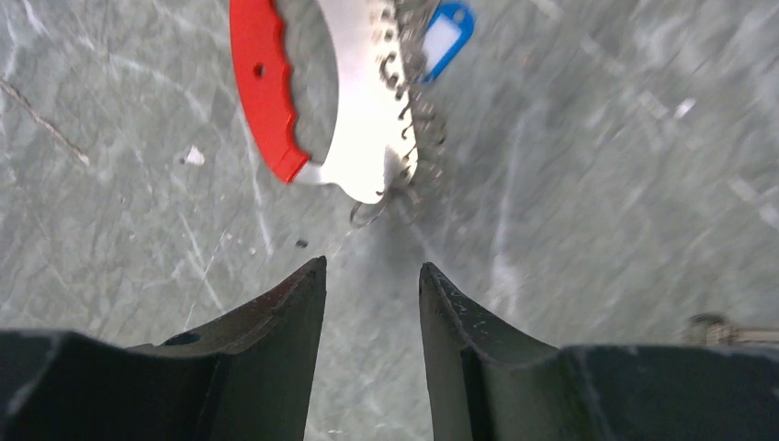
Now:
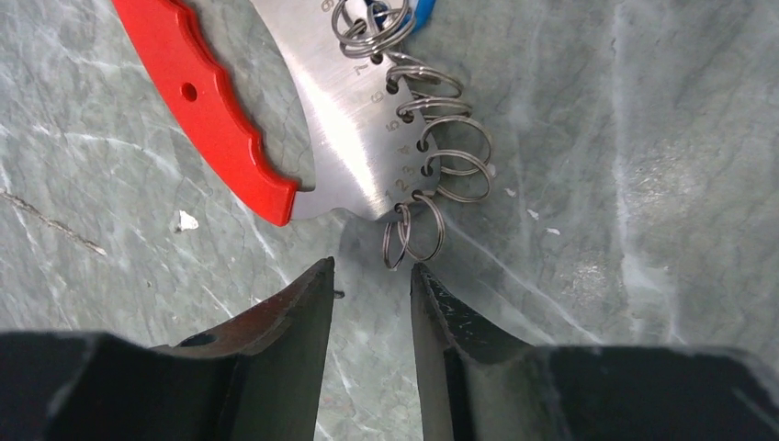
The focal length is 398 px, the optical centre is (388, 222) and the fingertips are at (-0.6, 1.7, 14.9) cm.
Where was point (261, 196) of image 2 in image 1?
[278, 157]
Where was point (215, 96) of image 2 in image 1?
[277, 80]
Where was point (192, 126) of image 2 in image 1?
[248, 92]
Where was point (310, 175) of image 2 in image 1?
[318, 153]
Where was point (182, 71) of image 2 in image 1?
[259, 53]
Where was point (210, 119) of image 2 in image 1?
[264, 93]
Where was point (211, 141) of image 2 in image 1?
[256, 106]
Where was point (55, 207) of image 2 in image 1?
[55, 107]
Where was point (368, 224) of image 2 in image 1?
[348, 197]
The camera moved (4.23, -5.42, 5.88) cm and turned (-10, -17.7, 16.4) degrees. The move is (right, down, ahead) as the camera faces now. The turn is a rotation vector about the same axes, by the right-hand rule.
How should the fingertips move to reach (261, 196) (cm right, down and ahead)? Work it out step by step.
In image 1: (278, 157)
Lens distortion: small
Without the rotation = (278, 157) rotated by (10, 17.7, -16.4) degrees = (377, 105)
Shift in x = 377 − 261 = 116 px
Pixels from centre = 377 − 388 = -11 px
Depth = (focal length × move right − pixels from centre × move ahead) ÷ shift = (398 × 4.23 − (-11) × 5.88) ÷ 116 = (1683.54 − (-64.68)) ÷ 116 = 1748.22 ÷ 116 = 15.1 cm
Right of the camera = (x − centre x) × depth ÷ focal length = (261 − 388) × 15.1 ÷ 398 = -4.8 cm
Down from the camera = (y − centre y) × depth ÷ focal length = (196 − 222) × 15.1 ÷ 398 = -1.0 cm
Offset = (right, down, depth) − fingertips = (-4.8, -1.0, 15.1) − (-0.6, 1.7, 14.9) = (-4.2, -2.7, 0.2) cm
If I closed now, would that point be between the fingertips? no
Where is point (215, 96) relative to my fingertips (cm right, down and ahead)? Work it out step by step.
In image 1: (277, 80)
Lens distortion: small
Without the rotation = (277, 80) rotated by (10, 17.7, -16.4) degrees = (352, 28)
Shift in x = 352 − 215 = 137 px
Pixels from centre = 352 − 388 = -36 px
Depth = (focal length × move right − pixels from centre × move ahead) ÷ shift = (398 × 4.23 − (-36) × 5.88) ÷ 137 = (1683.54 − (-211.68)) ÷ 137 = 1895.22 ÷ 137 = 13.8 cm
Right of the camera = (x − centre x) × depth ÷ focal length = (215 − 388) × 13.8 ÷ 398 = -6.0 cm
Down from the camera = (y − centre y) × depth ÷ focal length = (96 − 222) × 13.8 ÷ 398 = -4.4 cm
Offset = (right, down, depth) − fingertips = (-6.0, -4.4, 13.8) − (-0.6, 1.7, 14.9) = (-5.4, -6.1, -1.1) cm
If I closed now, would that point be between the fingertips? no
